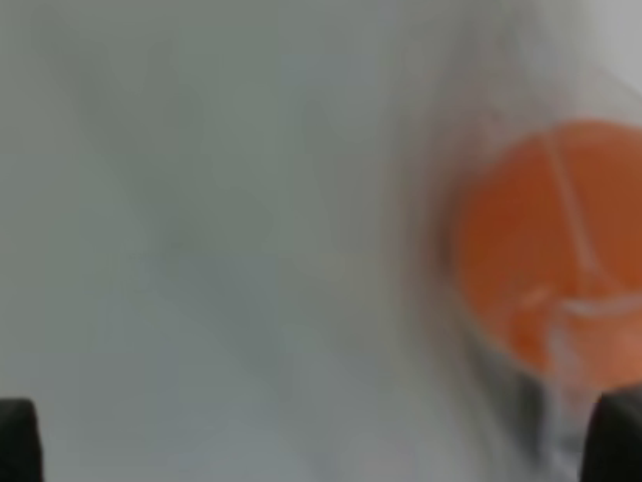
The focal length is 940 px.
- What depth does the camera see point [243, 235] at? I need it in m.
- Looks like 0.190 m.
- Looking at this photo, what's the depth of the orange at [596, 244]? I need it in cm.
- The depth is 23.3 cm.
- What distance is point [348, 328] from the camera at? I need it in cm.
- I'd say 21.2 cm.
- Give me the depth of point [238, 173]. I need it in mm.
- Looks like 189 mm.
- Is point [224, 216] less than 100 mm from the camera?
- No.
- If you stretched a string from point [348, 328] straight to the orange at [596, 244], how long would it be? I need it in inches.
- Close to 2.6 in.
